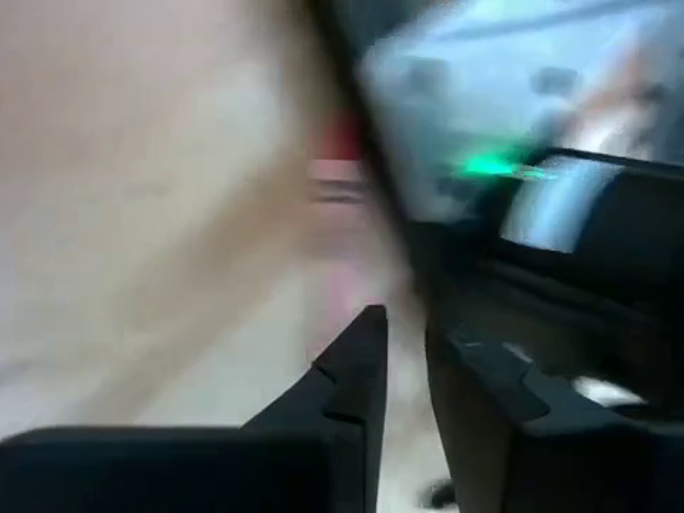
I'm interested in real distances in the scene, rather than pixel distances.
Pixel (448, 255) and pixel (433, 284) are 1.4 cm apart.
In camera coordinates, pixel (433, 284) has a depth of 15.7 cm.
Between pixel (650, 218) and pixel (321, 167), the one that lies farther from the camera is pixel (321, 167).
